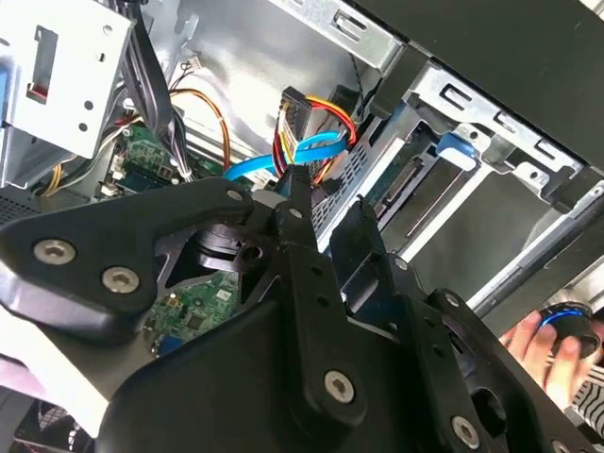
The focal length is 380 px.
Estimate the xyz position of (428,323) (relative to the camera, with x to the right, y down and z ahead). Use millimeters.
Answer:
(32, 25, 93)

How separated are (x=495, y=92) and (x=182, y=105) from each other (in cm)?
24.2

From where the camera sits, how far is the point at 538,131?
0.14 meters

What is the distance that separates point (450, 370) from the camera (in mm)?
80

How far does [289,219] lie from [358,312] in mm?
39

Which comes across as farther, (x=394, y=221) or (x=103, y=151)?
(x=103, y=151)

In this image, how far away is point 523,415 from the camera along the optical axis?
8.3cm

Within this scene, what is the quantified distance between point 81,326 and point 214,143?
0.897 feet

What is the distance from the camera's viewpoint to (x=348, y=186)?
196 millimetres

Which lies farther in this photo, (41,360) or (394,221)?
(394,221)

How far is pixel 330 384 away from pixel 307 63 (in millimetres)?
273

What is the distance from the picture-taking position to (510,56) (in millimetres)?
125

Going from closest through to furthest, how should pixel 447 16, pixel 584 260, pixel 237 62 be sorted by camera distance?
pixel 447 16 → pixel 584 260 → pixel 237 62

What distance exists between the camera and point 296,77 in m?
0.29

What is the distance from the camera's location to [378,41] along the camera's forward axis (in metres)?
0.13

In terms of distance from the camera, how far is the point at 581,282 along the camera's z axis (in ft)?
1.34

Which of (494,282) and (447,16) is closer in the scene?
(447,16)

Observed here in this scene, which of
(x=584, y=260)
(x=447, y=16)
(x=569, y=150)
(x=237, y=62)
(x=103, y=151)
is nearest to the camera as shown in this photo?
(x=447, y=16)

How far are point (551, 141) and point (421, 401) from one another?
126 millimetres

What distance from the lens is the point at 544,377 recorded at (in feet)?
1.26

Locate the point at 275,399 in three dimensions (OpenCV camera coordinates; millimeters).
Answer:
(-4, 30, 63)

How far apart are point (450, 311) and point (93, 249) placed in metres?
0.10

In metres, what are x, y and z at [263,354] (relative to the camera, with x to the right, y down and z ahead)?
(-0.007, 0.024, 0.070)
